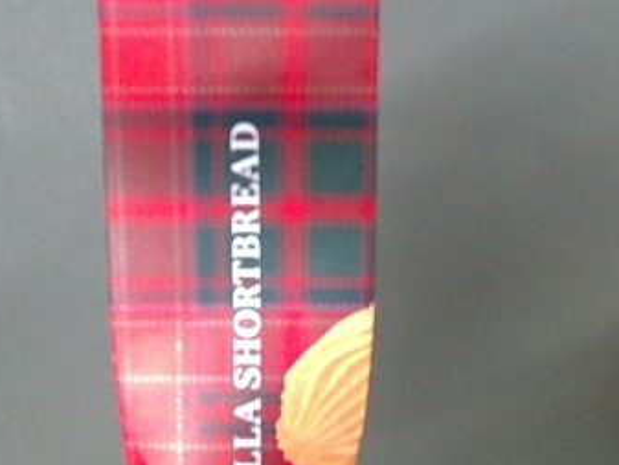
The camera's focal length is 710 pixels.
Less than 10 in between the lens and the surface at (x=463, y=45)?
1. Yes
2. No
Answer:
2
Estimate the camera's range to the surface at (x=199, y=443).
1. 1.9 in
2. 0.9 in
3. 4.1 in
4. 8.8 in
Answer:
3
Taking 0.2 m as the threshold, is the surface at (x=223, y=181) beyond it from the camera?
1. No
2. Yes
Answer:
1
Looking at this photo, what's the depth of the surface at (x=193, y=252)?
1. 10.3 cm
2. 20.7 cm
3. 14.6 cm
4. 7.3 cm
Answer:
1
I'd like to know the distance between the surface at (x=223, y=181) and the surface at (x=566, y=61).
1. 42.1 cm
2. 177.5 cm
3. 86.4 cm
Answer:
1
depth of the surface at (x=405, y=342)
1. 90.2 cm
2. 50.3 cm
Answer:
2
